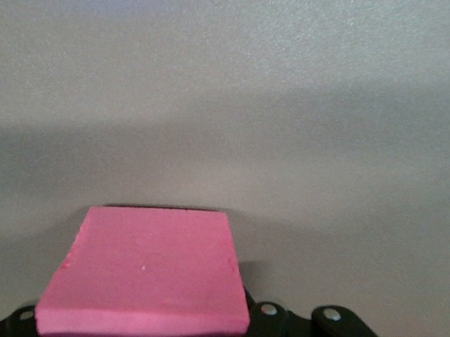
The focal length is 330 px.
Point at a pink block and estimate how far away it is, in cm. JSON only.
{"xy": [146, 284], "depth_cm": 10.1}
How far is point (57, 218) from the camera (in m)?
0.15
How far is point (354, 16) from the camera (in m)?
0.14
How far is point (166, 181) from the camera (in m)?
0.15
